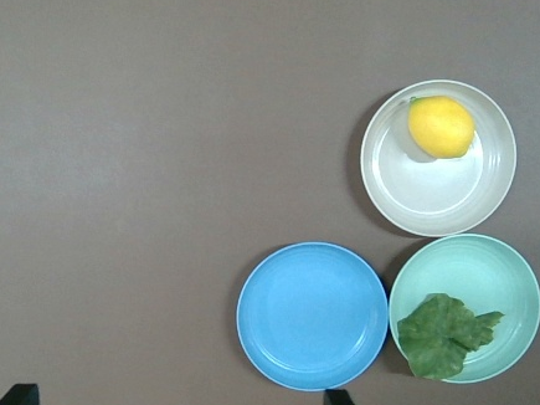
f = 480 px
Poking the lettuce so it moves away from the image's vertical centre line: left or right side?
left
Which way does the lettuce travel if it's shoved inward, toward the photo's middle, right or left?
left
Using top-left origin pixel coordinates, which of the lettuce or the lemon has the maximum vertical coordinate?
the lettuce
